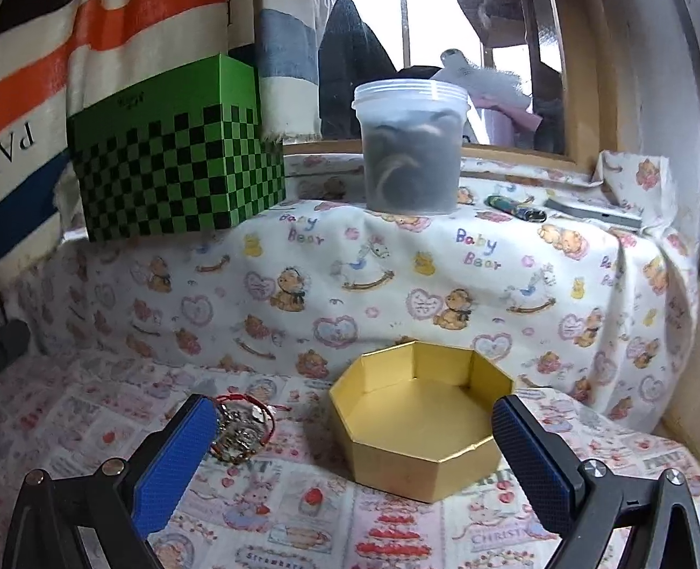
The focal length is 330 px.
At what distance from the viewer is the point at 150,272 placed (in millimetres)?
277

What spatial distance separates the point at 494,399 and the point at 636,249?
0.586 ft

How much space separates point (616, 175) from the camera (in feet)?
0.868

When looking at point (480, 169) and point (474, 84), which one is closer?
point (480, 169)

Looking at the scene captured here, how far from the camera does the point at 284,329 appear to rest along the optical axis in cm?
27.8

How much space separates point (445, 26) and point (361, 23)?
0.174 metres

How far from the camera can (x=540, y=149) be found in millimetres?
393

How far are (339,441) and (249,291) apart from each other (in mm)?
142

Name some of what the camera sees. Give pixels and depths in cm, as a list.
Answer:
- empty gold octagonal box (420, 418): 23.2 cm
- lidded plastic tub (412, 149): 23.0 cm
- lighter (516, 208): 24.8 cm
- green checkered box (178, 154): 21.1 cm

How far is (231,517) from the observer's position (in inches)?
5.96

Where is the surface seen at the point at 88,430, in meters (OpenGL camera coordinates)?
(-0.225, -0.121, -0.195)

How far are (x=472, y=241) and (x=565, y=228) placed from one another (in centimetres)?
8.3

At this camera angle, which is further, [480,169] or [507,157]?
[507,157]

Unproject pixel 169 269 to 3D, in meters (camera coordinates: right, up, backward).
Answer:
(-0.168, 0.016, -0.275)

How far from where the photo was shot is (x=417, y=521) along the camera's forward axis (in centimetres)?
15.1

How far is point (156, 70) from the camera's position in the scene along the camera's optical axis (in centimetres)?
28.1

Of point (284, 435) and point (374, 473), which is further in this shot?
point (284, 435)

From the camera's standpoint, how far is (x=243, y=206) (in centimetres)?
25.0
